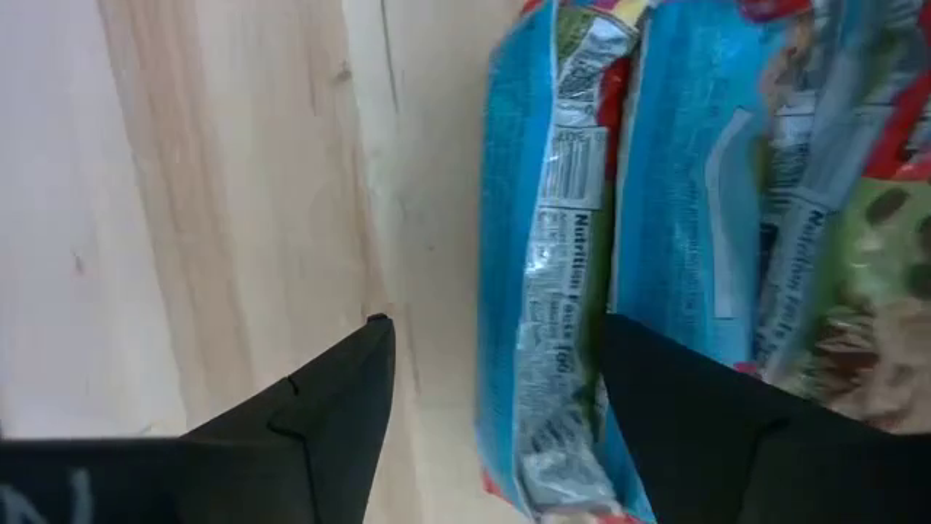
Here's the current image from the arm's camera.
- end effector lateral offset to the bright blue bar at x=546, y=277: 0.7 cm to the right
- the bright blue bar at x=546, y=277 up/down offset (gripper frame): 1.7 cm up
